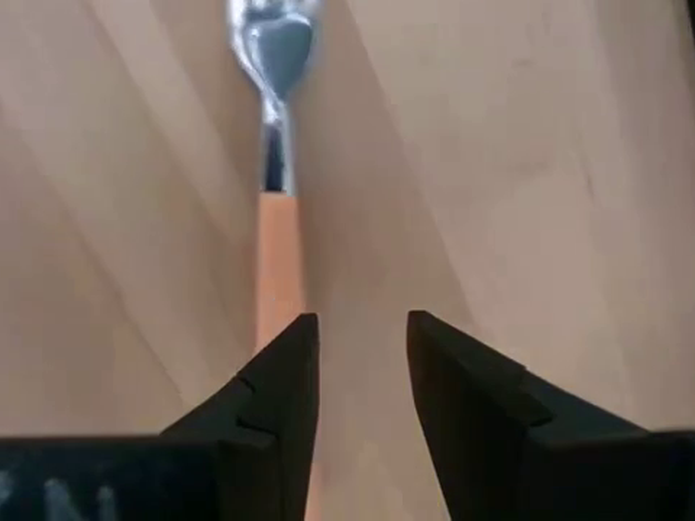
(1) Give me the range from the camera to the surface at (x=503, y=460).
Solution: Around 65 millimetres
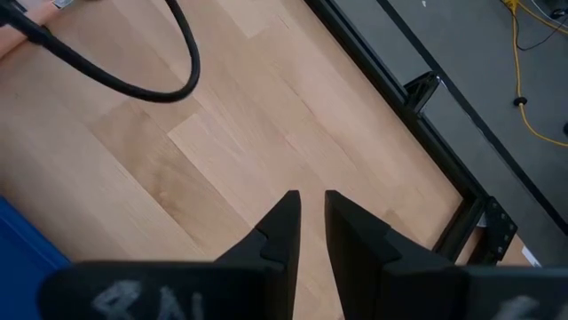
(2) Give me the range from the camera to the surface at (x=222, y=234).
Solution: Around 263 millimetres
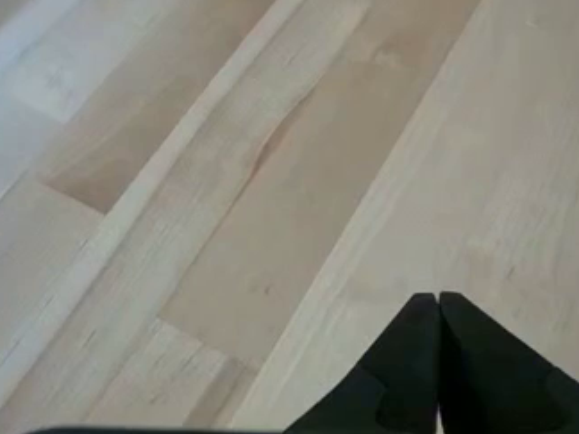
(3) Give me the range from the camera to the surface at (x=283, y=16).
Solution: Around 294 millimetres
